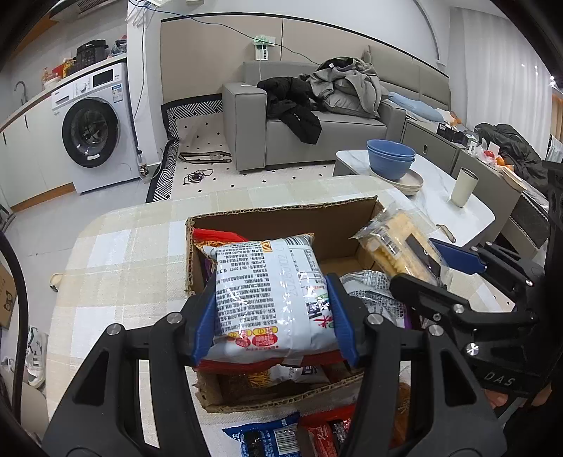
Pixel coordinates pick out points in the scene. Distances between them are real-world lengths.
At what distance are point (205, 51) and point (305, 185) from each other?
1727mm

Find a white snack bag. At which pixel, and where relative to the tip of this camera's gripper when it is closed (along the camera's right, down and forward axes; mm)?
(269,299), offset (-3, 4, -30)

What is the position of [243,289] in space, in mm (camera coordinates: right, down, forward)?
(-16, 34, 102)

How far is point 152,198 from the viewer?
3.733 ft

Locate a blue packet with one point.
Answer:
(264, 436)

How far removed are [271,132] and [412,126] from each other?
936 millimetres

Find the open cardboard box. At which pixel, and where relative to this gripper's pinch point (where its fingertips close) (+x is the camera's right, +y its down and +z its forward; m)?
(282, 218), offset (0.007, -0.036, 0.081)

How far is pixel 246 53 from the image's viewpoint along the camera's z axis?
1443 mm

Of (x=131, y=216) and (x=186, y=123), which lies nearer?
(x=131, y=216)

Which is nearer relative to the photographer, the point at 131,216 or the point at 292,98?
the point at 131,216

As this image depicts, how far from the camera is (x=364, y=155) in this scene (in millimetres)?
832

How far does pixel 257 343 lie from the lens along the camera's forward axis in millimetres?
86

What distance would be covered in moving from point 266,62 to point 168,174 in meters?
1.194

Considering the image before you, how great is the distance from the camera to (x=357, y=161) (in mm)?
770

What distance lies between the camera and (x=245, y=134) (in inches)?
47.31

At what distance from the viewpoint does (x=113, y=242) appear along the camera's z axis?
295mm

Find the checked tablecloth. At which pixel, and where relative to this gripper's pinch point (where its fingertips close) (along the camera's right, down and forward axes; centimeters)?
(116, 253), offset (-25.6, 1.9, 14.8)

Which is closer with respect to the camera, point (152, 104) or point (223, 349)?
point (223, 349)

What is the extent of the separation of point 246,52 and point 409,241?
1973mm

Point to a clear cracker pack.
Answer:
(398, 243)

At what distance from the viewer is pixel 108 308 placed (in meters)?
0.206

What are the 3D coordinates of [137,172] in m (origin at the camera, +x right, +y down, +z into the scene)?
(-0.967, -0.337, 1.271)
